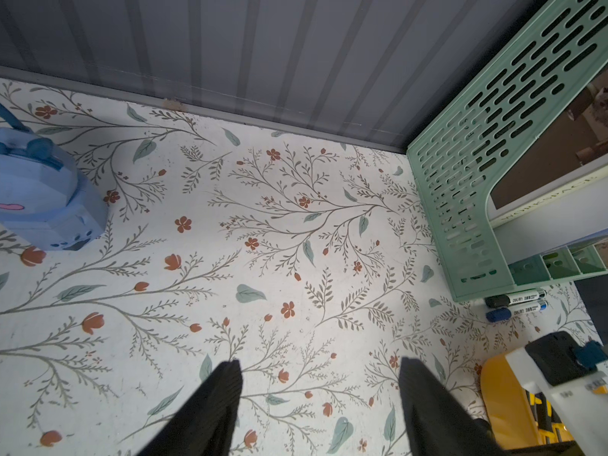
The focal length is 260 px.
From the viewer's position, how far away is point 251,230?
0.30 metres

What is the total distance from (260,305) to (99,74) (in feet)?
1.04

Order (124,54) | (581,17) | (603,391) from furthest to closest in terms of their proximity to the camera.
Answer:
(124,54) > (581,17) > (603,391)

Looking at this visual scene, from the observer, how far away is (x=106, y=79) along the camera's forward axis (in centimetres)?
31.8

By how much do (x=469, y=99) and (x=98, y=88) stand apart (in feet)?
1.51

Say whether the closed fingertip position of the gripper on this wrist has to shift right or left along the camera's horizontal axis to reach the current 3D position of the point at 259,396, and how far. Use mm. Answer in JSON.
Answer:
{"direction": "left", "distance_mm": 46}

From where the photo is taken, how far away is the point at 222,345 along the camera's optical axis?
9.66 inches

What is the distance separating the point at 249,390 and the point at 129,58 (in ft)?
1.18

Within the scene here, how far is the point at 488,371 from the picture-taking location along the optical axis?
31.7cm

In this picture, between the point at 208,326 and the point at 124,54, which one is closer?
the point at 208,326

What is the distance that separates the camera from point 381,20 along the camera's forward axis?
11.12 inches

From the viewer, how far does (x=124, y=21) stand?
268 mm

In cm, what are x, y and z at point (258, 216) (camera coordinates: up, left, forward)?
(1.3, 5.3, 30.8)

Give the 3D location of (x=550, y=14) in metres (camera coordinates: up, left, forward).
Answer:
(0.207, -0.255, 0.251)

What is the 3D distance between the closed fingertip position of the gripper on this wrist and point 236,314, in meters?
0.18

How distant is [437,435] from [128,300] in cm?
25.5

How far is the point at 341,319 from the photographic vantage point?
29.3cm

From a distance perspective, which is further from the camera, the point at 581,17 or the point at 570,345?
the point at 581,17

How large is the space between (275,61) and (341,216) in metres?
0.20

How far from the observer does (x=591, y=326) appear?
0.44 meters

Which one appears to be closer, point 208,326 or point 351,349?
point 208,326

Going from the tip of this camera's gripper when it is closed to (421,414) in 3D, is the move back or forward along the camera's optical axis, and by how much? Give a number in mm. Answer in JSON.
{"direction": "back", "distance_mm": 22}

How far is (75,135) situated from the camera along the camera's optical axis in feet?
0.89

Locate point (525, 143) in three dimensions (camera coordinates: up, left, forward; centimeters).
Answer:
(8.9, -24.9, 27.4)

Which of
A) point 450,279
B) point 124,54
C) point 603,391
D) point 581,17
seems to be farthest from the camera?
point 450,279

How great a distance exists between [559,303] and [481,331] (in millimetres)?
224

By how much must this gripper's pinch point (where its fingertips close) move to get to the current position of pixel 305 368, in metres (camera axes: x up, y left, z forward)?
(-0.084, 0.003, 0.166)
